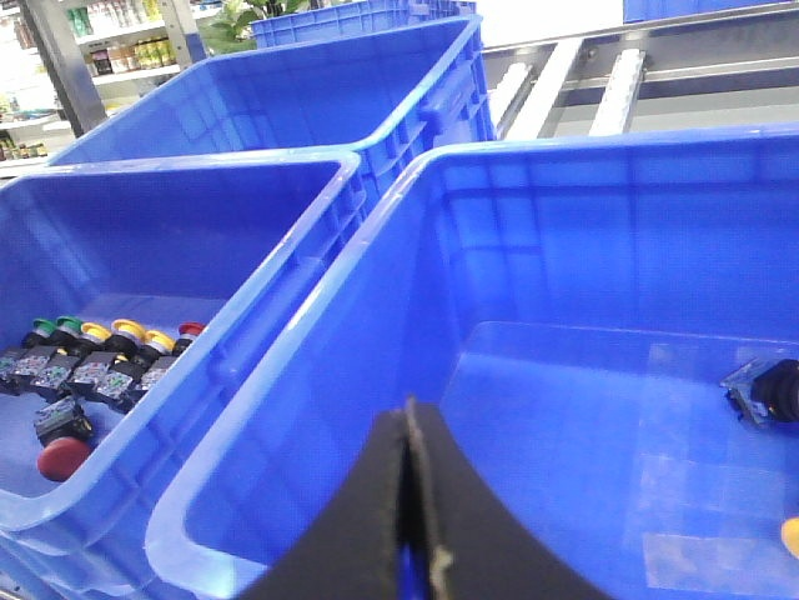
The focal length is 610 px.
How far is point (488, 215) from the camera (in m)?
0.451
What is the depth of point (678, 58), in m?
0.960
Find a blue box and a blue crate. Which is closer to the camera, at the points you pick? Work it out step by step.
Blue box: pixel (387, 96), depth ~ 79.2 cm
Blue crate: pixel (567, 293), depth ~ 47.0 cm
Compare the depths: 47.0 < 79.2
Closer to the camera: blue crate
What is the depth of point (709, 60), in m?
0.945
